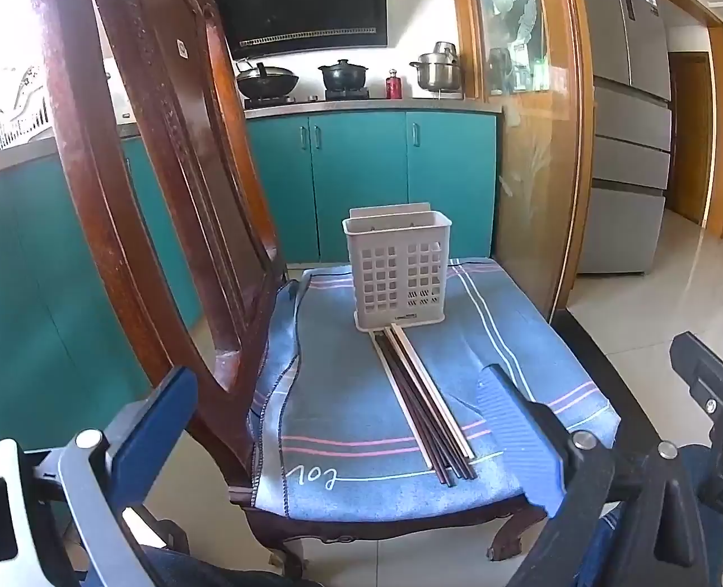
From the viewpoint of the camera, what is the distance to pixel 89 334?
0.663 meters

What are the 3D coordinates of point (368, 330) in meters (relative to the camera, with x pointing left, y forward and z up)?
(-0.010, 0.500, -0.055)

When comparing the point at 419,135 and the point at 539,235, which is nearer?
the point at 539,235

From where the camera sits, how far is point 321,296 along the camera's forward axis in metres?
0.571

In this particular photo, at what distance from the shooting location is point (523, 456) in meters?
0.081

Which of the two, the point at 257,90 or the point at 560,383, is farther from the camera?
the point at 257,90

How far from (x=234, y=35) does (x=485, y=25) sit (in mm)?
1347

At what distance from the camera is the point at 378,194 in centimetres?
149.0

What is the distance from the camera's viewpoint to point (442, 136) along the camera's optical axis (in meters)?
1.359

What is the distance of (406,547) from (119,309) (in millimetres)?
676

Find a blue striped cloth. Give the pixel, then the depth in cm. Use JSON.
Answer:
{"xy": [350, 415], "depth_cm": 36.1}

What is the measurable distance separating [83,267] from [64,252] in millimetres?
76

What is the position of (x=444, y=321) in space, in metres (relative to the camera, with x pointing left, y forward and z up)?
(-0.126, 0.511, -0.043)

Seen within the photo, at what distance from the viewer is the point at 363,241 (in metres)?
0.439

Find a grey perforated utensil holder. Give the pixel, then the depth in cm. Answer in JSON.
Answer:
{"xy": [398, 269], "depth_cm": 46.3}

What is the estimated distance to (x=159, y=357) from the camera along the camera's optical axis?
190 mm

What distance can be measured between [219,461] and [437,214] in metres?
0.423

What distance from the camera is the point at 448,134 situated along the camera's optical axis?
135.4cm

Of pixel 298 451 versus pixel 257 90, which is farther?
pixel 257 90
